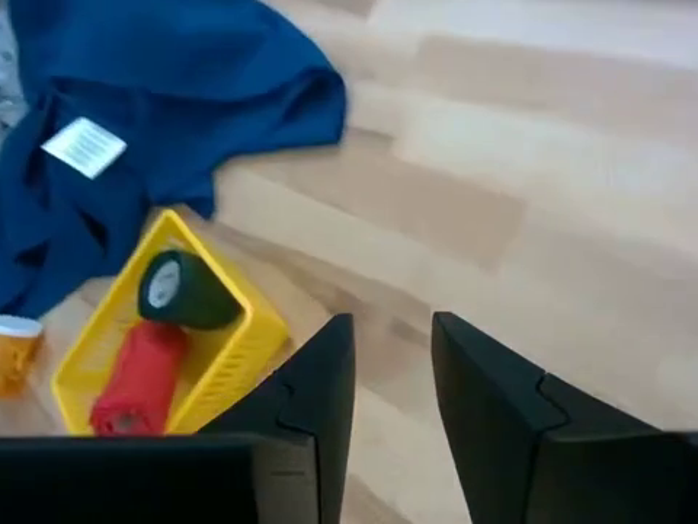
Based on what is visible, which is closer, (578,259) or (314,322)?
(578,259)

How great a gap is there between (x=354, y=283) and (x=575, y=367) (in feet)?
0.43

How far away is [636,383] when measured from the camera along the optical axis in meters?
0.21

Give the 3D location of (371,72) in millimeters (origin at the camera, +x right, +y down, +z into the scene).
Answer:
(16, -132, 328)

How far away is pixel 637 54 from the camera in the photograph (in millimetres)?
240

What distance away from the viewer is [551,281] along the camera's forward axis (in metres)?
0.23

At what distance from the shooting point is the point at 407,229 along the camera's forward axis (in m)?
0.28

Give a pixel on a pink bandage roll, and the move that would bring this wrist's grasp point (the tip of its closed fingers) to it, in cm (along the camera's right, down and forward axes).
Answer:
[135,377], offset (-13.2, 4.7, 15.9)

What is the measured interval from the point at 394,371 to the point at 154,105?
0.29 meters

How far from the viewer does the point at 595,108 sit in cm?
24.4

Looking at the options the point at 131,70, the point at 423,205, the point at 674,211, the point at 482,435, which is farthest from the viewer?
the point at 131,70

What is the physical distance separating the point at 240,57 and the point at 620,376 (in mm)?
350

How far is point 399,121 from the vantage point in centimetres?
30.6

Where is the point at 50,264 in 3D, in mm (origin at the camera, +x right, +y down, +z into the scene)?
(-284, 2, 452)

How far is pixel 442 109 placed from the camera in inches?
11.45

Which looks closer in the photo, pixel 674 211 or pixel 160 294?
pixel 674 211

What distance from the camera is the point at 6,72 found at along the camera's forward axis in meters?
0.47

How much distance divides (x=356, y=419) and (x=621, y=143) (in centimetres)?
20.3
